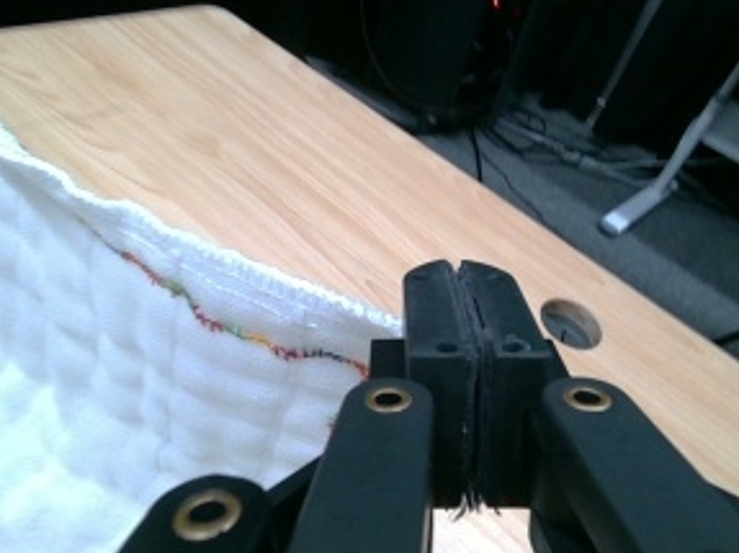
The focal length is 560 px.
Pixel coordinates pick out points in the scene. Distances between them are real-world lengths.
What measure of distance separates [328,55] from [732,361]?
1659mm

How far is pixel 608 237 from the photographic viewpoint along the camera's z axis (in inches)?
66.22

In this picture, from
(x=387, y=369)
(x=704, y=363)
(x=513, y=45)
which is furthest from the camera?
(x=513, y=45)

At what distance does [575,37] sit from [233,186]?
6.392 ft

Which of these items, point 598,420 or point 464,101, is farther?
point 464,101

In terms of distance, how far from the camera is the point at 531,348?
0.254 feet

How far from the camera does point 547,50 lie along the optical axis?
6.779 feet

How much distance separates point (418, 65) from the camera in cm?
174.4

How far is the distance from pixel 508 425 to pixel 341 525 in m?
0.034

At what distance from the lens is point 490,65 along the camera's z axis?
1813 millimetres

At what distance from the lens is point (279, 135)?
51.2 centimetres

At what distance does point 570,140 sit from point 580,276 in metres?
1.787

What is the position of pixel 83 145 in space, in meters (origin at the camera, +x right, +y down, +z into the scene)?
(-0.220, -0.102, 0.445)

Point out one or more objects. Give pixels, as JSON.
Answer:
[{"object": "cloth", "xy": [57, 345]}]

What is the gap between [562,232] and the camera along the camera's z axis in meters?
1.654

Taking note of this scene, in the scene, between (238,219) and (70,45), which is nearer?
(238,219)

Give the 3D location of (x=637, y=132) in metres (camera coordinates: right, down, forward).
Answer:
(1.027, -0.553, 2.062)

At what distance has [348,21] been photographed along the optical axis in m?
1.715
